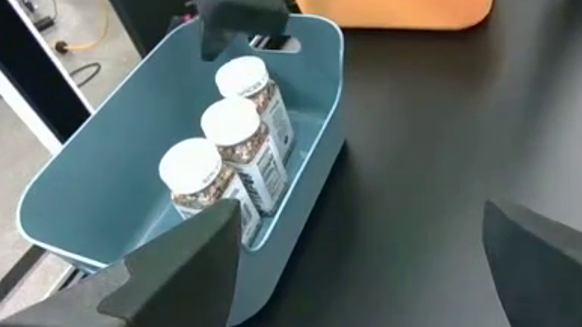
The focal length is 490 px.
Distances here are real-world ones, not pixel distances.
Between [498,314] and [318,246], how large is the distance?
0.495ft

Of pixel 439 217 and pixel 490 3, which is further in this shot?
pixel 490 3

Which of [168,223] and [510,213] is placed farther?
[168,223]

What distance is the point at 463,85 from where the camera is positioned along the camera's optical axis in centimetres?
50.6

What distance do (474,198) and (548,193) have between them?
0.06 meters

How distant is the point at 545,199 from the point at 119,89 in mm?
379

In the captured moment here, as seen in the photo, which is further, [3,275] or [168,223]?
[3,275]

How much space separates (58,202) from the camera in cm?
39.7

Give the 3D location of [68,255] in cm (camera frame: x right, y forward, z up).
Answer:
(-14.3, 32.6, -5.9)

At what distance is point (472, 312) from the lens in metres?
0.35

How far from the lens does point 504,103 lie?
0.47m

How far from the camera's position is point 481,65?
0.52 meters

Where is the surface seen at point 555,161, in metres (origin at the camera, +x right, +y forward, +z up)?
(0.233, 0.416, 0.001)

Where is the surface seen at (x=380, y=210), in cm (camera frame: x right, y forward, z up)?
(8.0, 43.1, -4.1)

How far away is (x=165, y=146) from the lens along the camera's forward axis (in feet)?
1.63

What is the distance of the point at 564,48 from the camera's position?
0.50m

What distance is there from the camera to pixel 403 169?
45.5 centimetres

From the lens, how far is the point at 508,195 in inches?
16.03

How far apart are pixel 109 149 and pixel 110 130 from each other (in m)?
0.02

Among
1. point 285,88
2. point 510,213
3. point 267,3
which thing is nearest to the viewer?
point 510,213

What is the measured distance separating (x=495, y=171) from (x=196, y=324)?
398 mm

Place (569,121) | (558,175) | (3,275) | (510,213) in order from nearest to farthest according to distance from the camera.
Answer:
1. (510,213)
2. (558,175)
3. (569,121)
4. (3,275)

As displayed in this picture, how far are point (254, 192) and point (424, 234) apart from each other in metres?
0.15
